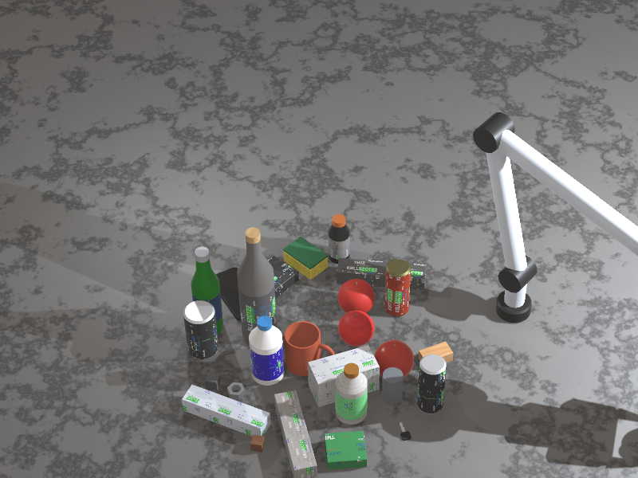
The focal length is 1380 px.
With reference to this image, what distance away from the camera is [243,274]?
2.85m

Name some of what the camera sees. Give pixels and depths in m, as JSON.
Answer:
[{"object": "sponge", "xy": [305, 257], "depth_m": 3.102}, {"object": "can", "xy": [397, 287], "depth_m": 2.956}]

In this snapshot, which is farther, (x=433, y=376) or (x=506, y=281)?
(x=506, y=281)

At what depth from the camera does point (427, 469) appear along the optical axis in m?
2.74

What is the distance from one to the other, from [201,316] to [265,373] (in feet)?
0.58

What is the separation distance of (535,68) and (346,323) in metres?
1.08

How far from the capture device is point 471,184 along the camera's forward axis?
3.33 metres

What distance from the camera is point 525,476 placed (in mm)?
2722

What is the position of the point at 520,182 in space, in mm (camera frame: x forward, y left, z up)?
(3326, -484, 135)

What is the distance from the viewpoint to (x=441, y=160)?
338.7 cm

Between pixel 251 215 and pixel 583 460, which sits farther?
pixel 251 215

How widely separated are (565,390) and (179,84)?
135.4 cm

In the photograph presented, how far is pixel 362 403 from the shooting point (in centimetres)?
278.4

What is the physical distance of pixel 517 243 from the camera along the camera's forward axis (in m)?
2.88

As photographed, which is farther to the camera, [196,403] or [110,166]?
[110,166]

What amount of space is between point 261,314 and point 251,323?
0.126 feet

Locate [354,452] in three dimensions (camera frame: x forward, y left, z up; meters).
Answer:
(2.739, -0.070, -0.422)

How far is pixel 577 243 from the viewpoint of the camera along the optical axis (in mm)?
3178
